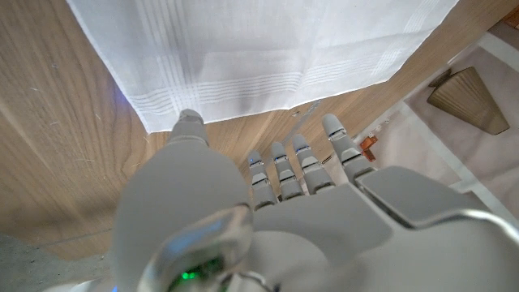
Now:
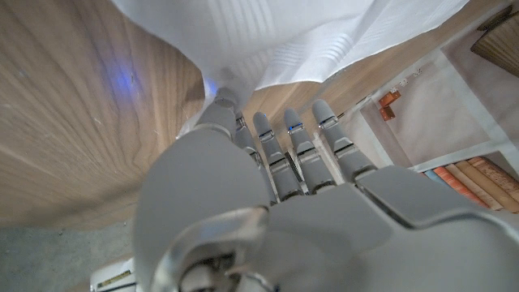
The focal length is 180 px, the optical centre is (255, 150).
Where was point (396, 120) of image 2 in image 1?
[377, 162]
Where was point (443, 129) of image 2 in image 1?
[418, 170]
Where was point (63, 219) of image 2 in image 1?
[42, 231]
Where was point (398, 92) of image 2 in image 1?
[375, 137]
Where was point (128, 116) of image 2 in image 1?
[123, 117]
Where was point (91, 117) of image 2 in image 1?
[93, 111]
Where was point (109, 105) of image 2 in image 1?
[110, 103]
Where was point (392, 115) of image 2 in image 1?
[373, 158]
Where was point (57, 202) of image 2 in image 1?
[42, 204]
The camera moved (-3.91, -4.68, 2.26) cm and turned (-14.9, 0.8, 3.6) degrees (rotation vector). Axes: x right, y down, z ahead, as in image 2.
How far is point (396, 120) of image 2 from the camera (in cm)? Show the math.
In image 1: (377, 162)
Lens distortion: small
Without the rotation = (377, 162) rotated by (14.9, -0.8, -3.6) degrees = (375, 107)
Parallax in x = 375 - 396 = -21 px
Pixels from centre = 375 - 255 = 120 px
Depth = (focal length * move right - pixels from centre * move ahead) / parallax = (180 * (-3.91) - 120 * 2.26) / (-21) = (-703.8 - 271.2) / (-21) = -975 / (-21) = 46.4 cm
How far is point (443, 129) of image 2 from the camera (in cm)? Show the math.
In image 1: (418, 170)
Lens distortion: small
Without the rotation = (418, 170) rotated by (14.9, -0.8, -3.6) degrees = (415, 113)
Parallax in x = 415 - 443 = -28 px
Pixels from centre = 415 - 255 = 160 px
Depth = (focal length * move right - pixels from centre * move ahead) / parallax = (180 * (-3.91) - 160 * 2.26) / (-28) = (-703.8 - 361.6) / (-28) = -1065.4 / (-28) = 38.1 cm
